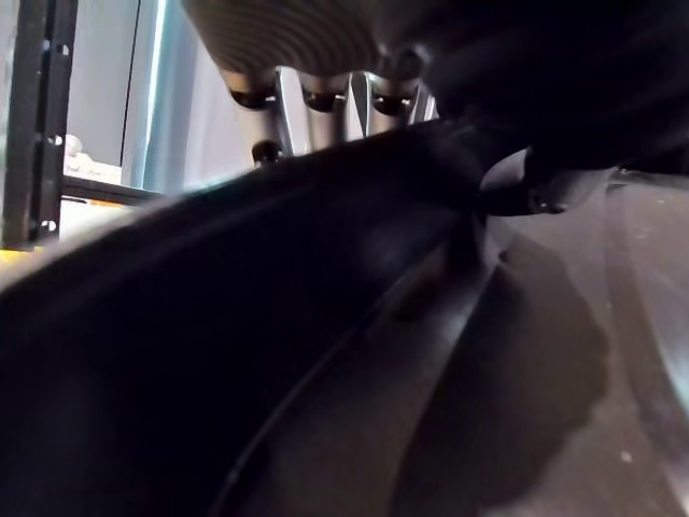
Q1. In this image, is point (634, 304) over 15 centimetres away from the camera? Return a boolean.
A1. false

Q2. which of point (52, 306) and point (484, 411) does the camera see from farther away
A2. point (484, 411)

Q3. Checking: how far is point (509, 30) from my camera right now, in centimetres? A rough figure will do. Don't use digits.
A3. four centimetres

Q4. Give me the depth of point (563, 339). (in centimetres) A rough figure will do. Don't use digits.
A4. eight centimetres

Q5. How far does the camera sit from point (645, 239), in centimetres? A rough figure will do. Don't use digits.
A5. fourteen centimetres

Q6. Looking at this photo, what's the depth of point (595, 402), in centimetres? A rough figure will do. Don't use digits.
A6. seven centimetres

